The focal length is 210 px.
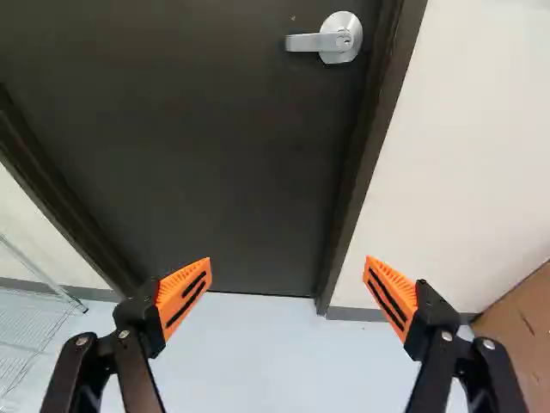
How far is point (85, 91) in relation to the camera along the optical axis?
50.5 cm

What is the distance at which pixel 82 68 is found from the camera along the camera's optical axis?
469mm

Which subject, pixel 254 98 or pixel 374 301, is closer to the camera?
pixel 254 98

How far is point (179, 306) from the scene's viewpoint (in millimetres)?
138

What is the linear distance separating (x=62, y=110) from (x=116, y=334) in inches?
29.55

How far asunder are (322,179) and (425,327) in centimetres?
52.5

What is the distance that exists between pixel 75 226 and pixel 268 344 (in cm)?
86.0

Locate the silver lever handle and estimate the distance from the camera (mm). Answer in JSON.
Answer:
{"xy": [325, 40], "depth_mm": 370}

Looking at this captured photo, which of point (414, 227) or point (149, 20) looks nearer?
point (149, 20)

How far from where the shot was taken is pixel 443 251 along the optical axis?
2.105ft

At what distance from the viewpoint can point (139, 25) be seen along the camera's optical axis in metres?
0.41

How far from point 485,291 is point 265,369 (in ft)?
2.91

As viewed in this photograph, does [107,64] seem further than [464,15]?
Yes

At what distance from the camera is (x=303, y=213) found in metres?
0.70

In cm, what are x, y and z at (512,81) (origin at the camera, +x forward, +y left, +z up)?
(36.1, -42.8, 25.1)

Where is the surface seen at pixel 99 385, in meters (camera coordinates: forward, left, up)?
(0.099, 0.092, -0.085)

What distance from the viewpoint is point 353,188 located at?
1.744 feet

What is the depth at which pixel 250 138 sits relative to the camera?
548 millimetres
